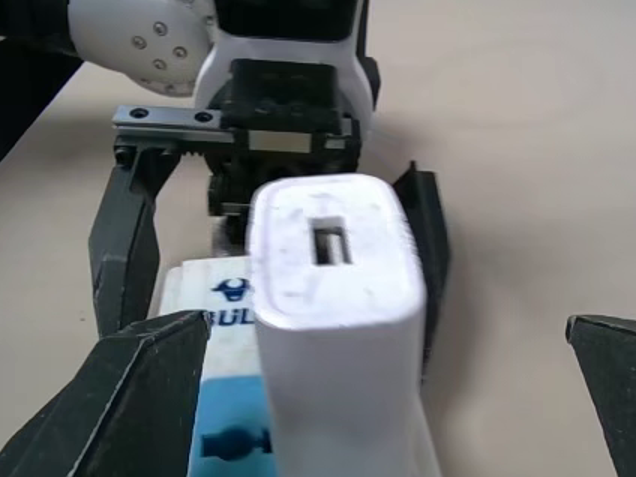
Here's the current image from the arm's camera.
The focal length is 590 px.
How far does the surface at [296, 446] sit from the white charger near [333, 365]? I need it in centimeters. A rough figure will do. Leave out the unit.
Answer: 2
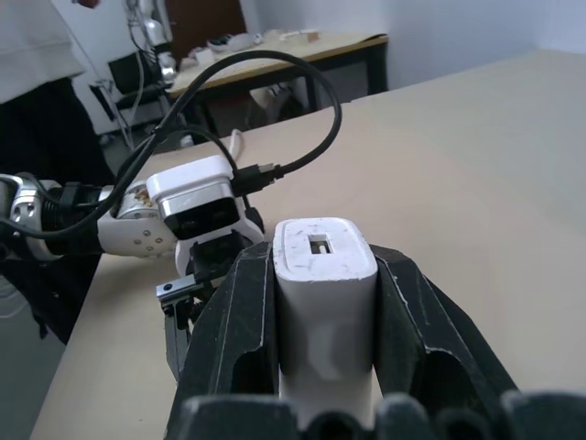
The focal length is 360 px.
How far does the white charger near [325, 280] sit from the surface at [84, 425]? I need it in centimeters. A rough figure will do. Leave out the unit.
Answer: 24
